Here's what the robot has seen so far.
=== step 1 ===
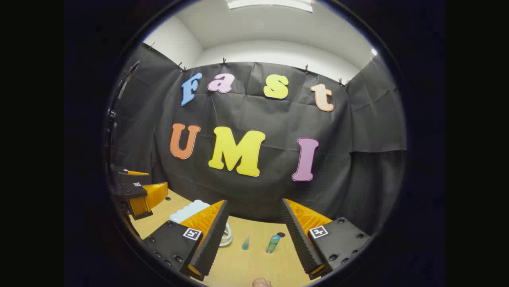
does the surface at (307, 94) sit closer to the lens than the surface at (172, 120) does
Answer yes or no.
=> yes
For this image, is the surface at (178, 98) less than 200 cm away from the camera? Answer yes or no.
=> yes
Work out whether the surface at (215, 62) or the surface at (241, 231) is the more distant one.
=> the surface at (215, 62)
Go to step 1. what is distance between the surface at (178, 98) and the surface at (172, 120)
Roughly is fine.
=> 29 cm
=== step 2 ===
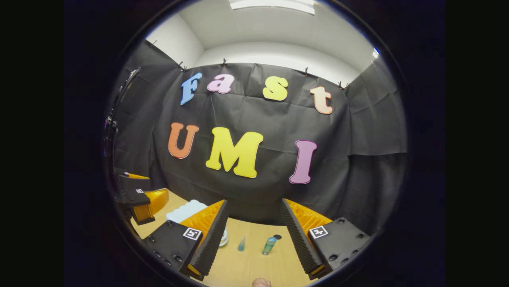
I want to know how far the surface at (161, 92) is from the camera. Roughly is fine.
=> 101 cm
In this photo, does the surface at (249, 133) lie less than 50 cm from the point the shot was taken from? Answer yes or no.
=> no
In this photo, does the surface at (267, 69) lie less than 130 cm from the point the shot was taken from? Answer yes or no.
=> yes
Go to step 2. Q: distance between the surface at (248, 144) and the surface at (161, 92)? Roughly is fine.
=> 127 cm
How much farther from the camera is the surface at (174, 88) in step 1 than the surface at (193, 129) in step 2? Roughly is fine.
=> 16 cm
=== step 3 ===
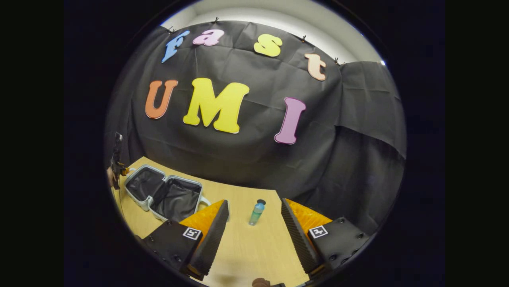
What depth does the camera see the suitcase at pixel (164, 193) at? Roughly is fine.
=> 49 cm
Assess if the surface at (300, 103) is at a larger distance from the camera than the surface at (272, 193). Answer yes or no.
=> no
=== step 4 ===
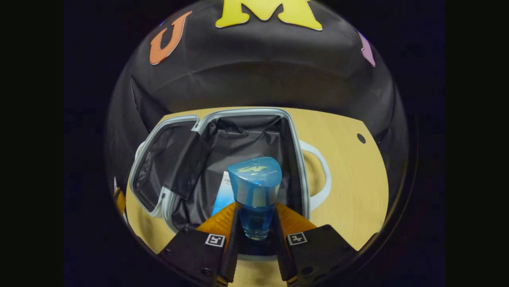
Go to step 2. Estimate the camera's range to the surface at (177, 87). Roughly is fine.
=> 110 cm
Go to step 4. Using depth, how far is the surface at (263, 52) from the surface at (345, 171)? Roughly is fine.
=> 49 cm
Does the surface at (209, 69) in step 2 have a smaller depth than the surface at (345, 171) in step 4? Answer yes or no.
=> no
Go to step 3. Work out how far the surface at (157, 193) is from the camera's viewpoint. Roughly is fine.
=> 43 cm
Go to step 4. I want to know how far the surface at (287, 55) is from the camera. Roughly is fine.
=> 31 cm
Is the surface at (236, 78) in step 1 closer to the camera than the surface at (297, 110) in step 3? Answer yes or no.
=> no
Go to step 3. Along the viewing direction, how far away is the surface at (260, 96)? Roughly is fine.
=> 69 cm
